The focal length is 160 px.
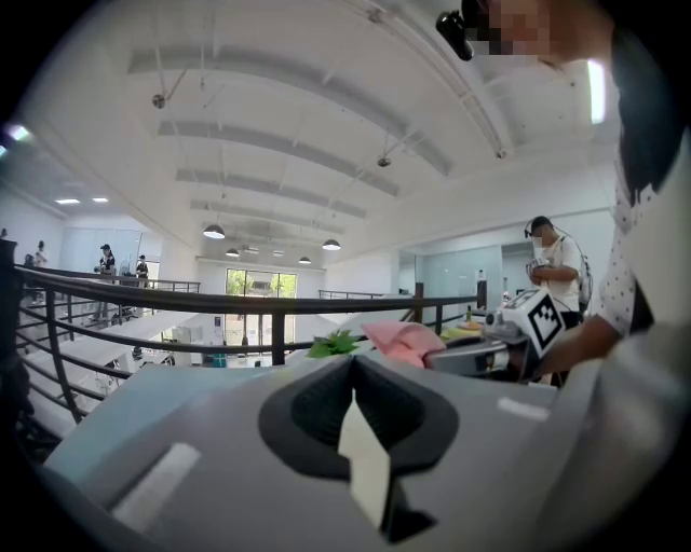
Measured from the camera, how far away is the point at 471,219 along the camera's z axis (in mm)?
2587

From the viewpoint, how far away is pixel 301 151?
266.7 cm

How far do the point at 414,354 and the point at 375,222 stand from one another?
16.604ft

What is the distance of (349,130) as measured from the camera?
88.44 inches

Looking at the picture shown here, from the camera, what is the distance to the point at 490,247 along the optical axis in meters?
3.626

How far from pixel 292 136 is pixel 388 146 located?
1749mm

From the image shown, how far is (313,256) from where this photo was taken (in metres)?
6.540

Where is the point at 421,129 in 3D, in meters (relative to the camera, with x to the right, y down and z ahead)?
(1.167, -2.349, 1.998)

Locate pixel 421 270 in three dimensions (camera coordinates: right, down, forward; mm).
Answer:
(2448, -146, 5275)

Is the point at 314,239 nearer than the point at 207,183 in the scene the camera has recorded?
No

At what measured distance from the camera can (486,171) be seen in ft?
7.584

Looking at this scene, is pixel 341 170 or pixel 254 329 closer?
pixel 341 170

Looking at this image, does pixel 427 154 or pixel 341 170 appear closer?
pixel 427 154

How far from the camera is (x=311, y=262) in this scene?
646.4 centimetres

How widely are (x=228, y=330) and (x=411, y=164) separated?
8.561m

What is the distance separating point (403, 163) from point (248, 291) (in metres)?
6.313

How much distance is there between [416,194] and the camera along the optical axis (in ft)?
11.845

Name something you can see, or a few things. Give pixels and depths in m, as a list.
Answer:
- cloth (402,341): 0.198 m
